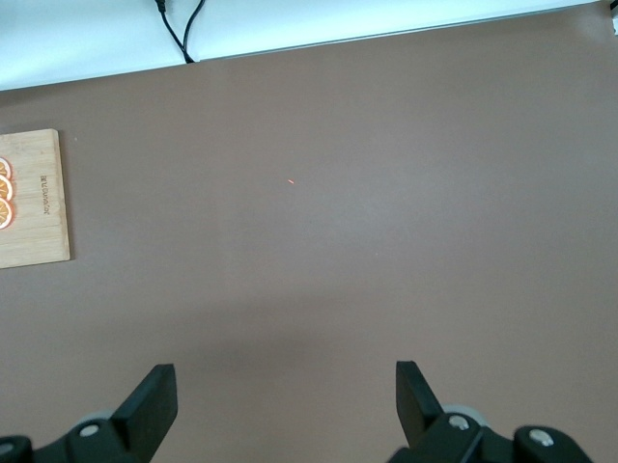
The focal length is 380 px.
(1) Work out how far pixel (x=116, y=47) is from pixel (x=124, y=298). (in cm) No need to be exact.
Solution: 46 cm
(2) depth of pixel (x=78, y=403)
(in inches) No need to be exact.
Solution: 26 in
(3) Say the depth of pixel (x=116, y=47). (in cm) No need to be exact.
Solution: 68 cm
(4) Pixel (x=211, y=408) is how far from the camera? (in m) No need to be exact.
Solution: 0.65 m
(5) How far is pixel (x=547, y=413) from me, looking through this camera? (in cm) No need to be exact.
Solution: 63 cm
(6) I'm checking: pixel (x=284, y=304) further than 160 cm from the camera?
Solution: no
